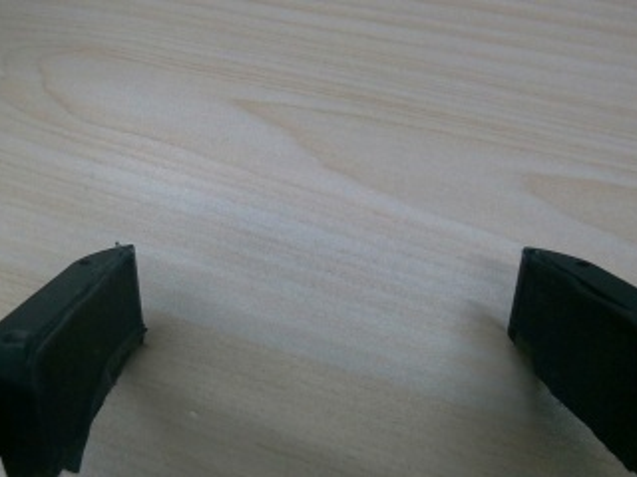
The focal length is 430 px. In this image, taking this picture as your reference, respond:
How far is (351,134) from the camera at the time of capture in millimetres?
130

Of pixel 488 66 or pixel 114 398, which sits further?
pixel 488 66

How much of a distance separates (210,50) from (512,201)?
0.352 feet

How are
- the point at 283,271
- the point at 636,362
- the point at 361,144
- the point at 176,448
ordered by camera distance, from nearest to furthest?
the point at 636,362 < the point at 176,448 < the point at 283,271 < the point at 361,144

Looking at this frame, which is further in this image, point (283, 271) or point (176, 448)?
point (283, 271)

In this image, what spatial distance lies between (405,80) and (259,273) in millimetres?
81

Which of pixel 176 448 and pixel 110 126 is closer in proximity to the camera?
pixel 176 448

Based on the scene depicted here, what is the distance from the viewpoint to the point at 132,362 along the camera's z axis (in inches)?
3.71

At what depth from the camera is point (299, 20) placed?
15.4 cm

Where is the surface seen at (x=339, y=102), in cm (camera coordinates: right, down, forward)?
(0.6, -4.3, 13.6)

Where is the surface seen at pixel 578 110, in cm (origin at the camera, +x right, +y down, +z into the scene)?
(8.0, -4.0, 13.9)

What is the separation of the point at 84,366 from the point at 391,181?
0.089 m

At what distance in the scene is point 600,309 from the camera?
71 mm

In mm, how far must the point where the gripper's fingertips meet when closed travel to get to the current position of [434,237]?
30

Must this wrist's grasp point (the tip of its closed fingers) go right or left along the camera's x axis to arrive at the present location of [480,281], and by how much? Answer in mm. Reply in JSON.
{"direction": "right", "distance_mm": 39}

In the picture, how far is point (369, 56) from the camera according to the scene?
0.147 meters

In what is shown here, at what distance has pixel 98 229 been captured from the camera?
0.110 meters

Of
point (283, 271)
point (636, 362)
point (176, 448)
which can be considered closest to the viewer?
point (636, 362)

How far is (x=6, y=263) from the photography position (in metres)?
0.104

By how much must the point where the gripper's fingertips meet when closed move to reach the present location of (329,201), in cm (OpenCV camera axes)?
(0.2, -1.6, 0.5)

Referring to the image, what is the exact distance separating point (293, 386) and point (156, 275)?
0.043 metres

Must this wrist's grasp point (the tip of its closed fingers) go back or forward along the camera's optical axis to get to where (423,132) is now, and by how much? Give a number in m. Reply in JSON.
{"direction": "forward", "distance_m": 0.019}

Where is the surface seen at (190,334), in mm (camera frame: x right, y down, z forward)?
(-30, 22, 98)

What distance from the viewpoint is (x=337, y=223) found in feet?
0.376

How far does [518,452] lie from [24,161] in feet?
0.475

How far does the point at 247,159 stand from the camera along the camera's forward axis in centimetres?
12.3

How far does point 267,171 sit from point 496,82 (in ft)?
0.267
